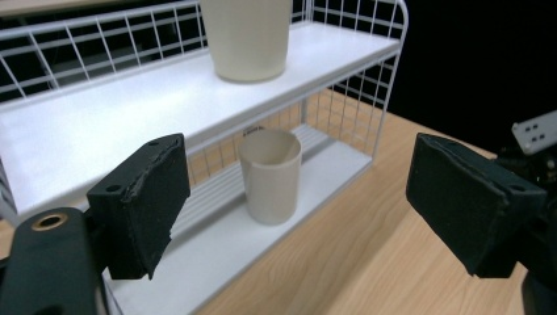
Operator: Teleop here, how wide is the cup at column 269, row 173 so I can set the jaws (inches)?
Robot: 2.4 in
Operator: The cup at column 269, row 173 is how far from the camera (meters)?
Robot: 0.300 m
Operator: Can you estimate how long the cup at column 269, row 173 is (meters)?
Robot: 0.118 m
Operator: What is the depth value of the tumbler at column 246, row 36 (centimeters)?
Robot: 22.6 cm
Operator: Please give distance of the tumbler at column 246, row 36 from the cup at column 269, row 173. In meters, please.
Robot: 0.136 m
